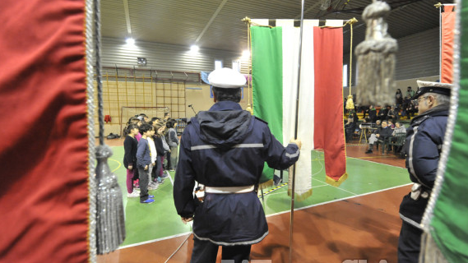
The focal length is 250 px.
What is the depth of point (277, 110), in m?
2.379
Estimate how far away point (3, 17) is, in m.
0.779
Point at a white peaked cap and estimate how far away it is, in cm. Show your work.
Pixel: (226, 78)
Opposite edges: (208, 76), (245, 80)
Size in the image = sqrt((245 - 208)^2 + (80 - 76)^2) = 37 px
Physical size ≈ 23.5 cm
Distance from the camera = focal length * physical size / size in the image = 250 * 23.5 / 37 = 158.8 cm
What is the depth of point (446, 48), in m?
2.321
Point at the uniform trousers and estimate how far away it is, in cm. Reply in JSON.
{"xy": [410, 262], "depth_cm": 168.6}
